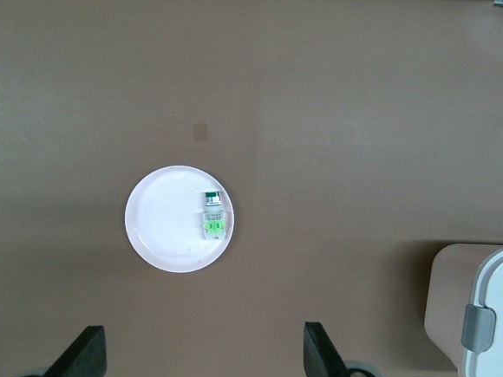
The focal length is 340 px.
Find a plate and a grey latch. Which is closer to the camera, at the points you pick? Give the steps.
Plate: at (165, 208), depth ≈ 58.6 cm
Grey latch: at (479, 329), depth ≈ 45.5 cm
Compare the depths: 45.5 < 58.6
Closer to the camera: grey latch
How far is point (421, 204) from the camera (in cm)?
60.5
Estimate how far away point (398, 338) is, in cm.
63.4
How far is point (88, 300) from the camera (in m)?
0.60
